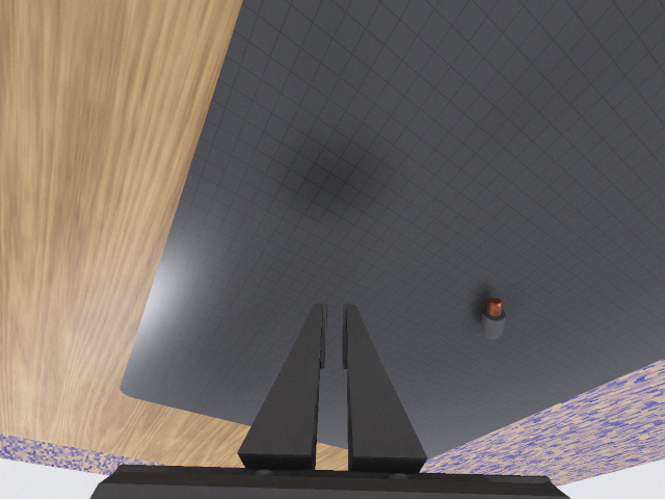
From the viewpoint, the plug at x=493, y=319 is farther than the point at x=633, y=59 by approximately 8 cm.
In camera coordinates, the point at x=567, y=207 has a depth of 17 cm.
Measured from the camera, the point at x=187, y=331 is 23 cm away.
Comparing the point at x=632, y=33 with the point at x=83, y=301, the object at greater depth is the point at x=83, y=301.
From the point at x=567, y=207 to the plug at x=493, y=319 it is 9 cm.
